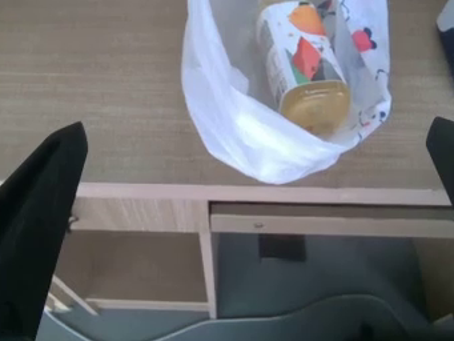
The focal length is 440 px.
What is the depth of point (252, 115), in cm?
32.4
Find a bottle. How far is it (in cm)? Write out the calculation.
Position in the image: (310, 88)
Edges: (267, 71), (330, 46)
Size in pixels = sqrt((330 - 267)^2 + (71 - 46)^2) = 68 px
Actual size ≈ 6.2 cm
Depth = focal length * actual size / size in pixels = 440 * 6.2 / 68 = 40.1 cm
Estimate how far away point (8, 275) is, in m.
0.083
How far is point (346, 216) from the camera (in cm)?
49.1
